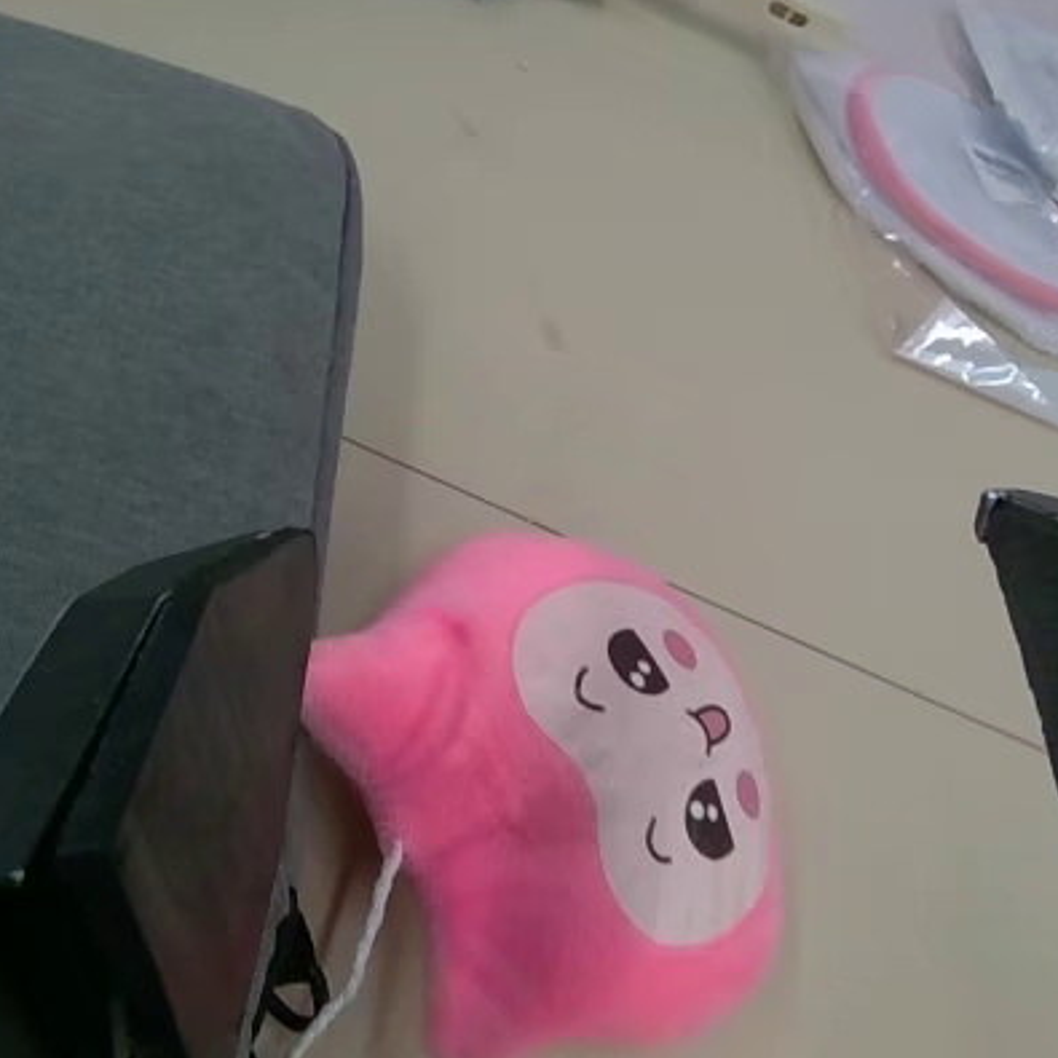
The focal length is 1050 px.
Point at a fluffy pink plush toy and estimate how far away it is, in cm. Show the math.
Pixel: (542, 732)
Opposite edges: (462, 550), (654, 1041)
Span in the image = √((654 − 462)² + (1041 − 550)²) = 527 px
Actual span ≈ 9.6 cm
Depth = focal length × actual span ÷ span in the image = 1050 × 9.6 ÷ 527 = 19.1 cm
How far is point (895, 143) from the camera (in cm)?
48.0
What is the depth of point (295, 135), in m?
0.277
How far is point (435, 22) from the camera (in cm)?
42.9
